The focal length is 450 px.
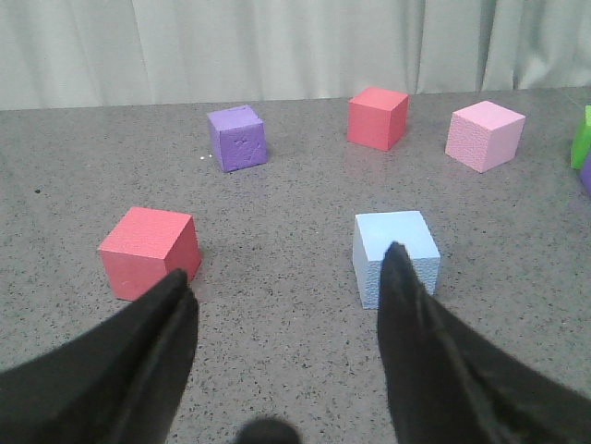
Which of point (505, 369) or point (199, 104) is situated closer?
point (505, 369)

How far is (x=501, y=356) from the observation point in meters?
0.078

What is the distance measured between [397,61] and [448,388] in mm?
720

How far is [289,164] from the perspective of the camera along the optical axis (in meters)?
0.599

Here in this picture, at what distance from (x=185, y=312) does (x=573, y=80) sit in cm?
86.5

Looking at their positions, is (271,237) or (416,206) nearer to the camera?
(271,237)

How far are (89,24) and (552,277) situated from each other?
694mm

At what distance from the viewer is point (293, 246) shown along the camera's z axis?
46.9 cm

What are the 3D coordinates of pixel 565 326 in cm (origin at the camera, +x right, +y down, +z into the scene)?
(22.3, 10.4, 37.8)

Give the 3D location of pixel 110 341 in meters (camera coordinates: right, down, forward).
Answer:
(-0.032, 0.024, 0.078)

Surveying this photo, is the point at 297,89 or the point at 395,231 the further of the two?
the point at 297,89

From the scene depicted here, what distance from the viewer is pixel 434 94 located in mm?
763

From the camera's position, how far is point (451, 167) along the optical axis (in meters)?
0.578

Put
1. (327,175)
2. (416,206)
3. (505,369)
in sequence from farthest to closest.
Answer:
1. (327,175)
2. (416,206)
3. (505,369)

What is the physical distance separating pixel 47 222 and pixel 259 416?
0.342m

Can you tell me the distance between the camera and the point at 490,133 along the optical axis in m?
0.533

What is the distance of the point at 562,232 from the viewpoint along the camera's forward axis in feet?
1.549

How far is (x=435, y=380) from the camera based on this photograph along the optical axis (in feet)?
0.277

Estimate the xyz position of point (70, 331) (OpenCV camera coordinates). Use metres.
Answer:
(-0.193, 0.111, 0.390)

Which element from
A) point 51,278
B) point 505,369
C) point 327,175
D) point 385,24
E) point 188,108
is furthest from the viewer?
point 188,108

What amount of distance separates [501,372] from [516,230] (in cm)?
45.0

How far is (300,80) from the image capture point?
0.749 metres

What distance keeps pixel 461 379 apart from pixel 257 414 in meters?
0.285
